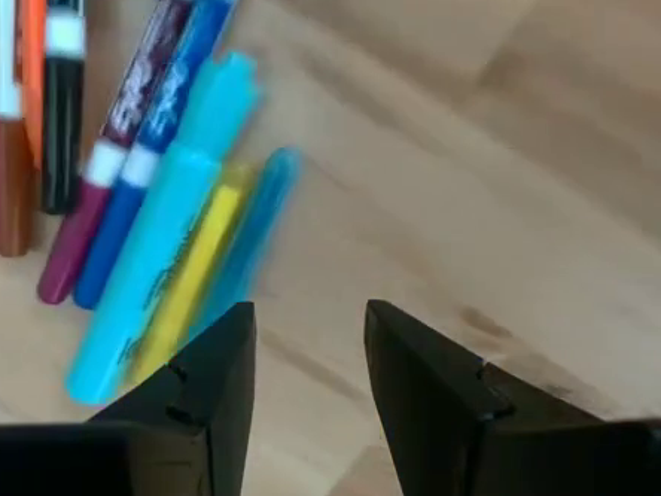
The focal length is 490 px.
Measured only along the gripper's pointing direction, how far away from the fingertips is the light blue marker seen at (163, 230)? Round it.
Around 5 cm to go.
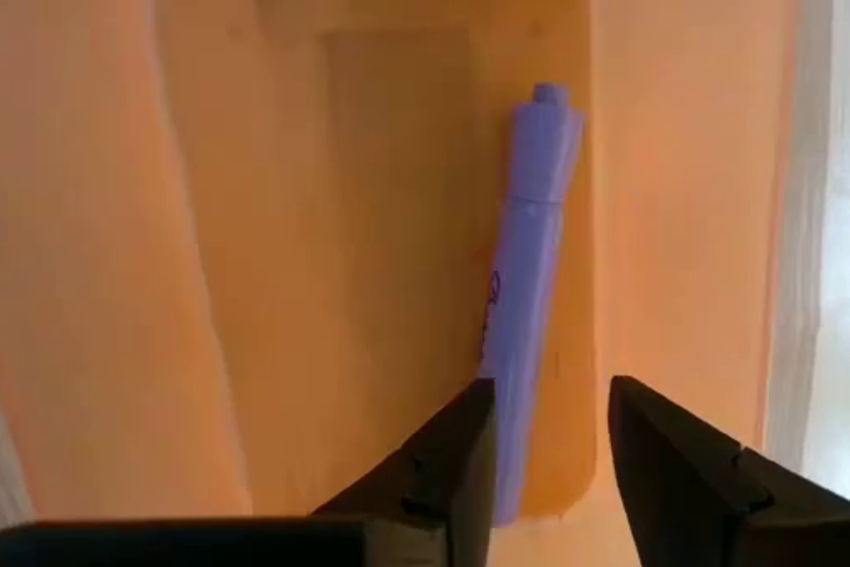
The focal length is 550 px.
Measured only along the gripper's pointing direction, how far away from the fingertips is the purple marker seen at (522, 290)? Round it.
Around 4 cm to go.
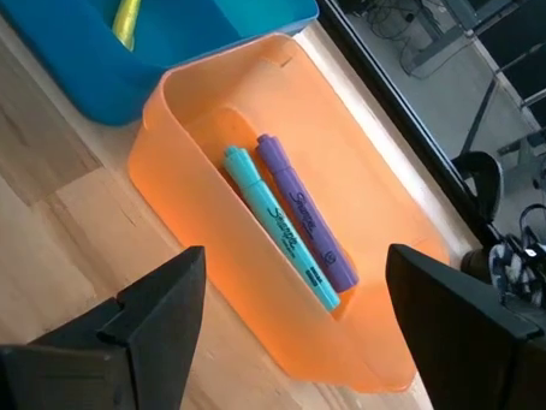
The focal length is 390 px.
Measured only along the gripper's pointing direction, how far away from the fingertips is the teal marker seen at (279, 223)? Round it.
Around 13 cm to go.
